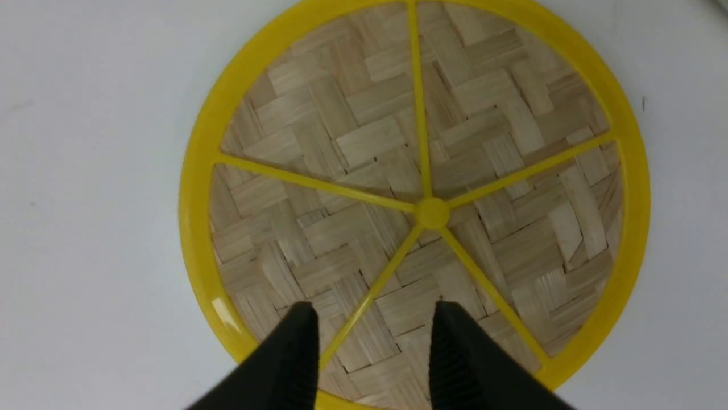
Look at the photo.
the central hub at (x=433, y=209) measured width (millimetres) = 15
